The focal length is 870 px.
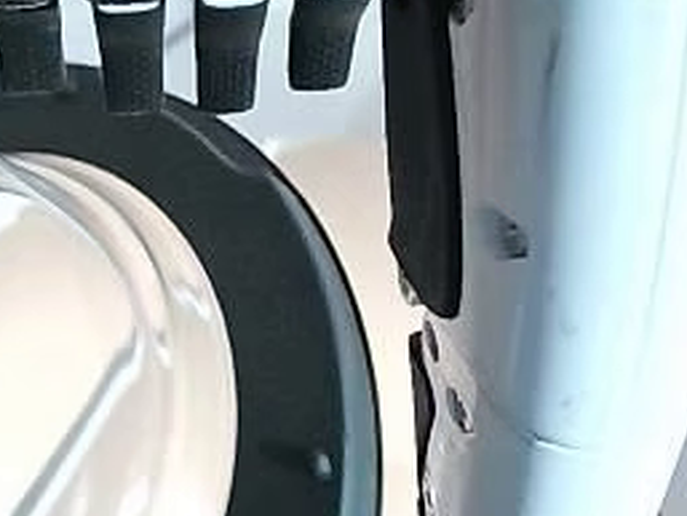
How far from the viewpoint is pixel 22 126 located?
430mm

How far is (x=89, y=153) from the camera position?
417mm

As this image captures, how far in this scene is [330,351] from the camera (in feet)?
1.15

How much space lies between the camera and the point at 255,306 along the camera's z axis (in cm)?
36.5

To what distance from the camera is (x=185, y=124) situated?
42.0cm

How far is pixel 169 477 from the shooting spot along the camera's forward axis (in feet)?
1.05

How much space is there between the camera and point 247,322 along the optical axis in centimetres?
36.2

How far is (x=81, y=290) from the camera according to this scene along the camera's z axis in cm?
34.2

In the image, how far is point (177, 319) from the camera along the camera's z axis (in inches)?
13.79
